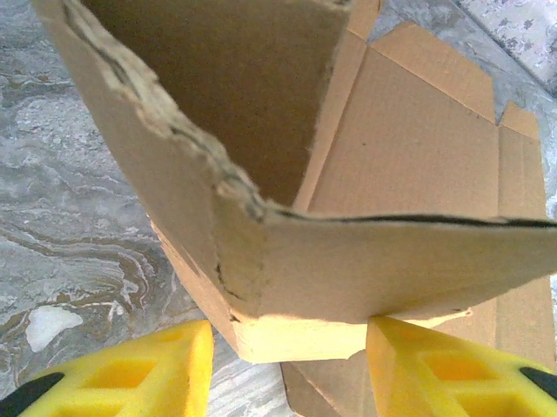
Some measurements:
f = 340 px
Question: What's the horizontal offset of the box seen at (262, 261) from the tool tip in this view?
Answer: Left 4 millimetres

